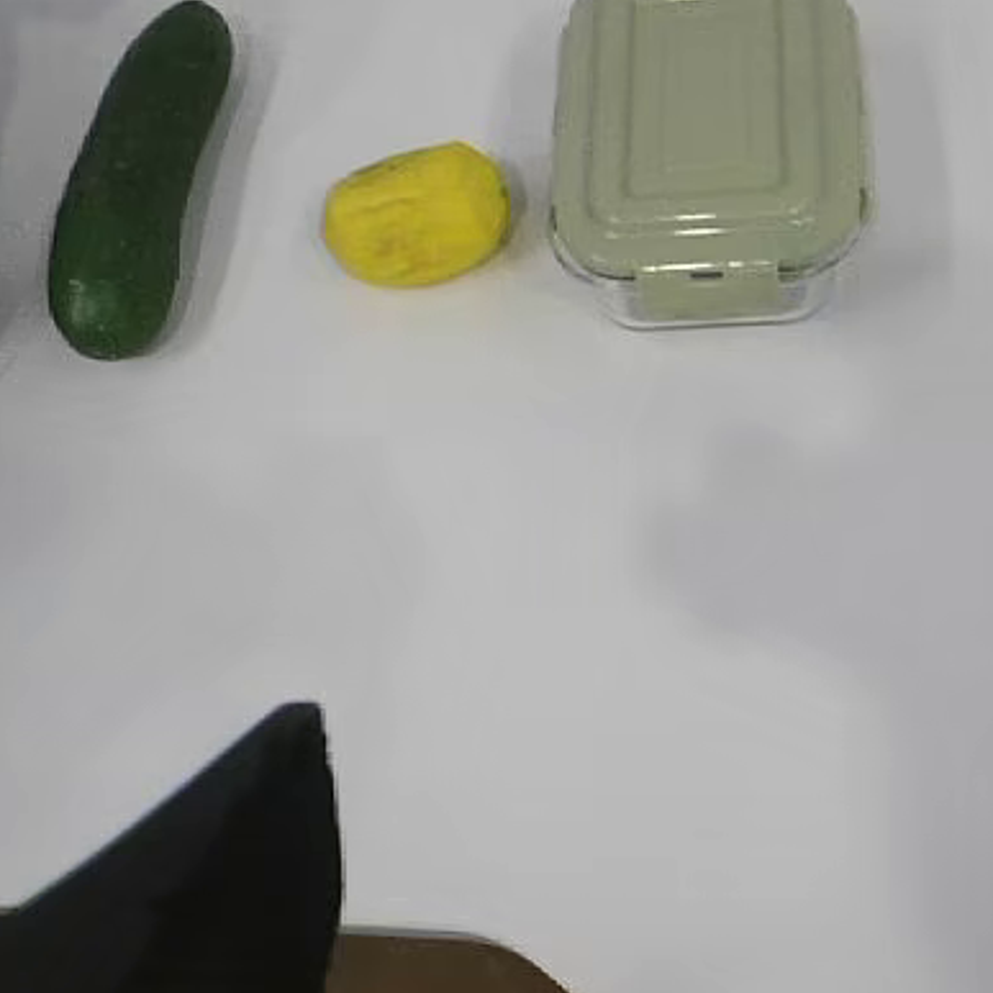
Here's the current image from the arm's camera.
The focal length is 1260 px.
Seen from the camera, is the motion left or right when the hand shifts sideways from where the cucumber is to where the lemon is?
right
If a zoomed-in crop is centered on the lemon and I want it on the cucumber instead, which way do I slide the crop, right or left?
left
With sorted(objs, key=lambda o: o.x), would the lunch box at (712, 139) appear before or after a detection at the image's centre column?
after
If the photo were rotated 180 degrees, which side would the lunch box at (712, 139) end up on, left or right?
left
